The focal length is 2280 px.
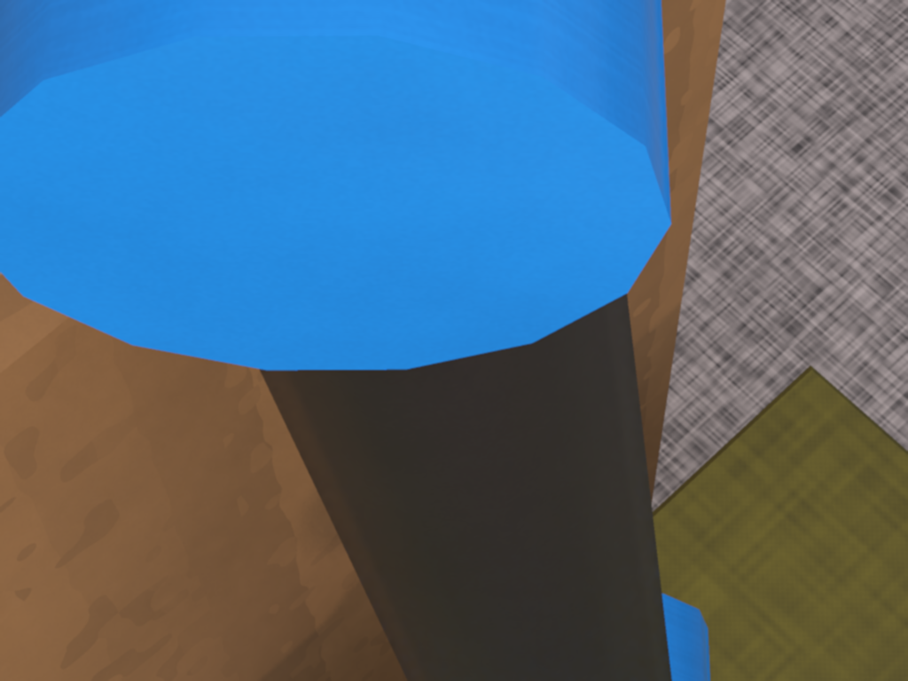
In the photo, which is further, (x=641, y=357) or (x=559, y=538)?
(x=641, y=357)

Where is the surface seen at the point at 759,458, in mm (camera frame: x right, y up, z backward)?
(107, -41, -798)

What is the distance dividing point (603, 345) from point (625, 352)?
0.02m

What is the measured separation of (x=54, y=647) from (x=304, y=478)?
0.329 ft

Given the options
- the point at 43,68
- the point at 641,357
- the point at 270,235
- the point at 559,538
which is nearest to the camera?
the point at 43,68

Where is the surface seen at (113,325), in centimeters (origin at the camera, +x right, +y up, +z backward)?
(-3.9, 0.2, -26.2)

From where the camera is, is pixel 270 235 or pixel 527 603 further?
pixel 527 603

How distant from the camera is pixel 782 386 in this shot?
1.65m

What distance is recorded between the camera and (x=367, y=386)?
30.6 centimetres

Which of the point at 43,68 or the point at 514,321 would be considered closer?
the point at 43,68

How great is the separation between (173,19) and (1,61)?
0.078 ft

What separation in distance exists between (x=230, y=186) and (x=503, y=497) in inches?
4.92

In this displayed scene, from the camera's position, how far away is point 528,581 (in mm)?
382

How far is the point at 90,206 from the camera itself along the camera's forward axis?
236 millimetres

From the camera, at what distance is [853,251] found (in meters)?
1.70

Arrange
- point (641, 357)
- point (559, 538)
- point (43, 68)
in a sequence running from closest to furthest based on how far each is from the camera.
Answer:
point (43, 68)
point (559, 538)
point (641, 357)

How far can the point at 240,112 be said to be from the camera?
0.717 feet

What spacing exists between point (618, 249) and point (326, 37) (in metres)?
0.05

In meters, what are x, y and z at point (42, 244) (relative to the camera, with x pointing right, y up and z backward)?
(-0.044, 0.010, -0.243)

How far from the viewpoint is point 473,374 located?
0.31 m

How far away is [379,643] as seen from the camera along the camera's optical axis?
3.006 feet

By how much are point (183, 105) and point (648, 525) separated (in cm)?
22.5

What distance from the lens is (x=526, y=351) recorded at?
0.31 metres
